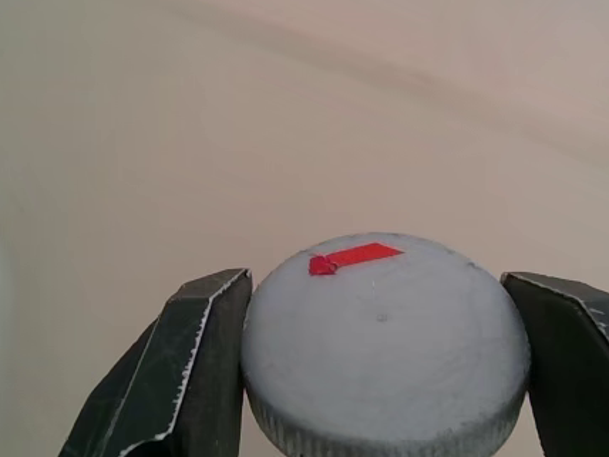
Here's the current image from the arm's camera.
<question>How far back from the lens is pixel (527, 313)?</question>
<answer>8.7 cm</answer>
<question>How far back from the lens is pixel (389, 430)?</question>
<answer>7.2 cm</answer>
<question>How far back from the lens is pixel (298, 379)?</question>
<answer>7.9 cm</answer>
